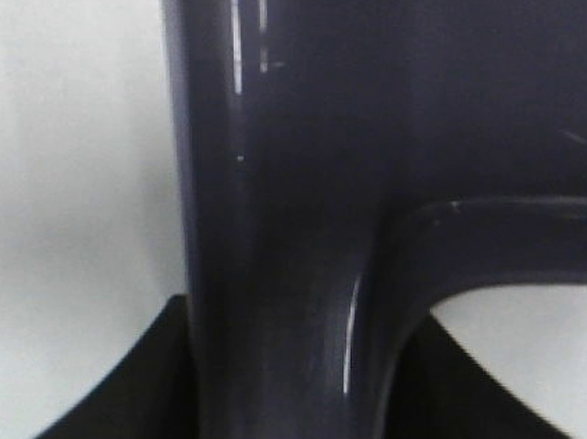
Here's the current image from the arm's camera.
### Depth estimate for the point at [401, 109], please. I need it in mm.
Roughly 113mm.

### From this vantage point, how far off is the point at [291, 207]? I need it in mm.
I'd estimate 121mm.

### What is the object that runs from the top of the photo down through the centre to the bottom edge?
A dark, smooth, glossy object

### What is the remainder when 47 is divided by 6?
The remainder is 5.

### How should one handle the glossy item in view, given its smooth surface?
Grip it firmly but gently to prevent slipping.

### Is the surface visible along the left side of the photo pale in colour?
Yes, it is.

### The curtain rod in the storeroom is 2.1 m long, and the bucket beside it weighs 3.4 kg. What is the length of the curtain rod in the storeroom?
2.1 m

